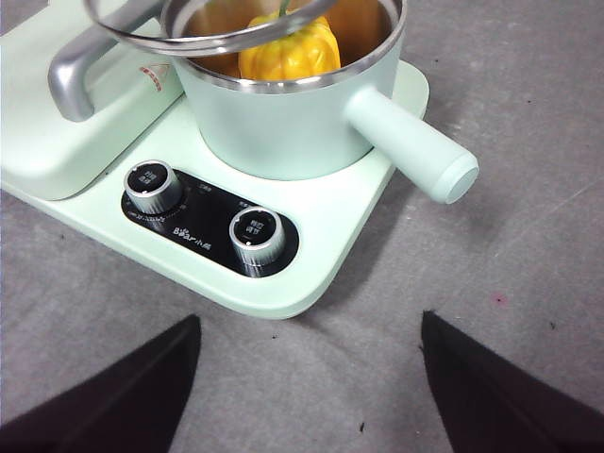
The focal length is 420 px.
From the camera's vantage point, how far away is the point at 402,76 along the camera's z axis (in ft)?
1.187

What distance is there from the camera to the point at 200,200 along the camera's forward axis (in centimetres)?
29.8

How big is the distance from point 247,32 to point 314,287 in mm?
151

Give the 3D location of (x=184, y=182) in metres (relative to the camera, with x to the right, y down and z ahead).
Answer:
(-0.090, -0.031, 0.307)

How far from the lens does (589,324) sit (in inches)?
11.53

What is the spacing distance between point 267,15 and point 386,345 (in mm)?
265

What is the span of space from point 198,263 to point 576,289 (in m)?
0.265

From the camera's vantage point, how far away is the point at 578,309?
0.299 meters

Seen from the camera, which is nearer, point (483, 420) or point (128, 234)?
point (483, 420)

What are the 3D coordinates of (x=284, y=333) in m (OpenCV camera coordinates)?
(-0.017, 0.077, 0.299)

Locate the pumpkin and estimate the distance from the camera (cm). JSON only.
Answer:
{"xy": [287, 48], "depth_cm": 30.6}

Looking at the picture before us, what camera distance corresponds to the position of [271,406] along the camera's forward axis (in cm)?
27.3

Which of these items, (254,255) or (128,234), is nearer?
(254,255)

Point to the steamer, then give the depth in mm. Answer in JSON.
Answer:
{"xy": [283, 123], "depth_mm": 258}

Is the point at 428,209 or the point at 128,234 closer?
the point at 128,234

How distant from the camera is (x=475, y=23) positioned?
48.8cm

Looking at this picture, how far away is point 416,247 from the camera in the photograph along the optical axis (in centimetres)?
33.3

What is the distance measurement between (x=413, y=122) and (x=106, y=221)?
0.693 feet

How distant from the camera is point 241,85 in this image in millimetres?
240
